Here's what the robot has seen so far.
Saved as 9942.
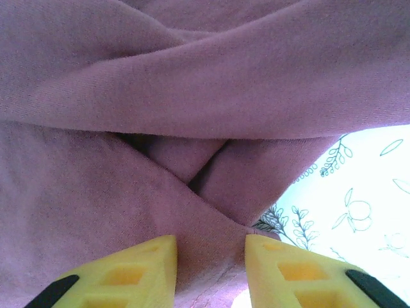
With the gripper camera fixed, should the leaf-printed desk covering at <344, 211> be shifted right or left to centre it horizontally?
left
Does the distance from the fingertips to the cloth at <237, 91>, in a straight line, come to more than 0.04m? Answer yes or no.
Yes
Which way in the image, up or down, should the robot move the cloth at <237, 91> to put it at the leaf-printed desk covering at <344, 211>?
down
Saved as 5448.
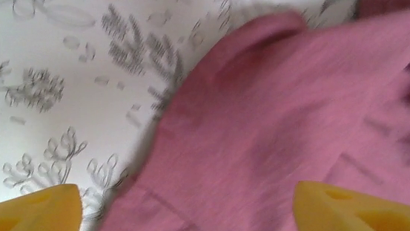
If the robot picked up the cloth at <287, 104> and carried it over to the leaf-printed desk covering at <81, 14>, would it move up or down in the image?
up
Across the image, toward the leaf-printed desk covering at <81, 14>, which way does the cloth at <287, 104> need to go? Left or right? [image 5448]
left
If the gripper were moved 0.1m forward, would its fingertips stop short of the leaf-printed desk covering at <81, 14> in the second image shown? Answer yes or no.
No
